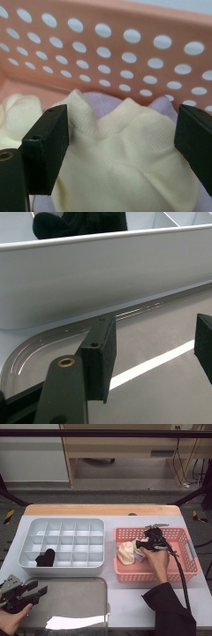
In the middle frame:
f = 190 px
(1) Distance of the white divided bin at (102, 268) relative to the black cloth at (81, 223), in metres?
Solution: 0.032 metres
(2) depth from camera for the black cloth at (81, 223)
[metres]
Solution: 0.130 metres
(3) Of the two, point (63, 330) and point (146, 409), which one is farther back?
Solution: point (63, 330)
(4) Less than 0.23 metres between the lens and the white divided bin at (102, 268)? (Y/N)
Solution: Y
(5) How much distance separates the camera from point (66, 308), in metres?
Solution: 0.155 metres
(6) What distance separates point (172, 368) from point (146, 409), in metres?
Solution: 0.039 metres
